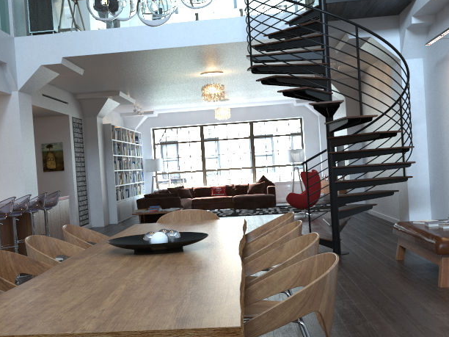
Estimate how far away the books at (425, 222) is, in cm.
705.7
